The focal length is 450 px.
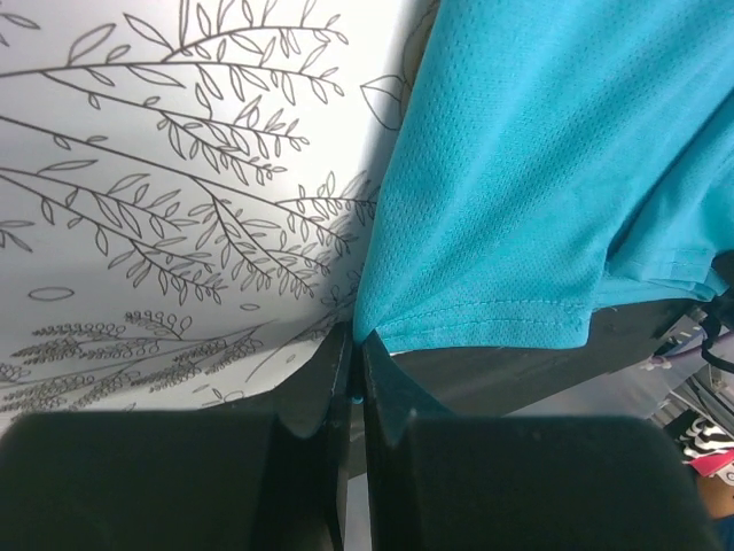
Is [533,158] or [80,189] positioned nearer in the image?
[80,189]

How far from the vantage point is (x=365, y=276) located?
12.5 cm

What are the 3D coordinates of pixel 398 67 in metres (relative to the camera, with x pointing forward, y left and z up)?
(0.095, -0.009, 0.045)

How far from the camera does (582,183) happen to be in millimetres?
145

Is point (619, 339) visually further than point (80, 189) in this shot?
Yes

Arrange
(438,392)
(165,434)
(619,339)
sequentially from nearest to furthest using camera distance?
(165,434)
(438,392)
(619,339)

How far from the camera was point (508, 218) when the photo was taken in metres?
0.141

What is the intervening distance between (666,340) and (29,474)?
0.485 meters

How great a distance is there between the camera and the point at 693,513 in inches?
1.16

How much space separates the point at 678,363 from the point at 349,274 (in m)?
0.557

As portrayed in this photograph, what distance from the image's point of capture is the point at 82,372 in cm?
11.4

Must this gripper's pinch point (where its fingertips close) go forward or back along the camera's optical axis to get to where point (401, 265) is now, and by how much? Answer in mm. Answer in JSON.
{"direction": "back", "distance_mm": 27}

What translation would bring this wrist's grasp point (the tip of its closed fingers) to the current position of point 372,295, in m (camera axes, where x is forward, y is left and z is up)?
(-0.023, -0.005, 0.014)

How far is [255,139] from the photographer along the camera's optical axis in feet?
0.302

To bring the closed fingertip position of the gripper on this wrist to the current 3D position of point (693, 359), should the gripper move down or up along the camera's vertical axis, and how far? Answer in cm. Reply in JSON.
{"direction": "down", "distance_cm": 8.1}

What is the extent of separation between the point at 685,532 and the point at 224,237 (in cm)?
9.6

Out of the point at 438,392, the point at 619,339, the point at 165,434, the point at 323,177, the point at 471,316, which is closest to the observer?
the point at 165,434

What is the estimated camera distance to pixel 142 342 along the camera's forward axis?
0.383 feet

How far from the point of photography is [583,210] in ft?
0.506

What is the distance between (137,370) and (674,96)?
178 millimetres

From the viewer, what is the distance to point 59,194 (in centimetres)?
8.2

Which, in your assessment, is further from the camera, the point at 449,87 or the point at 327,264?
the point at 327,264

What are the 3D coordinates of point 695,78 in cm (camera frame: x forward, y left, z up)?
(13.5, -10.3, 6.1)

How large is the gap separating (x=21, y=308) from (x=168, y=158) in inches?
1.81

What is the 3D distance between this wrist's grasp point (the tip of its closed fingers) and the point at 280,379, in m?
0.032

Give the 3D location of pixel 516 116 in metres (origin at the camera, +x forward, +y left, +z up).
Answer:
(0.115, -0.041, 0.042)

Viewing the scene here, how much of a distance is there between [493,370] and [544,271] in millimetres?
104
